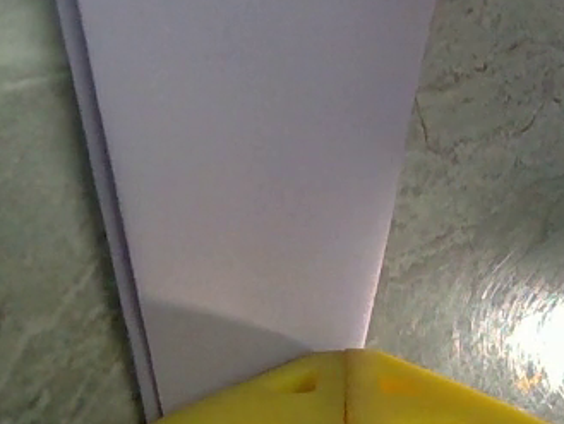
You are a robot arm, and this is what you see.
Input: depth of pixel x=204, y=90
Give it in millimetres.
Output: ~75 millimetres
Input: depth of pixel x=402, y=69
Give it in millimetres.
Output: ~97 millimetres
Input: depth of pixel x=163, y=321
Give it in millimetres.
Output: ~78 millimetres
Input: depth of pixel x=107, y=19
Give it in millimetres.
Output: ~66 millimetres
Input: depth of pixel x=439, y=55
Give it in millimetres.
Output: ~104 millimetres
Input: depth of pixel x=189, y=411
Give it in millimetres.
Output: ~77 millimetres
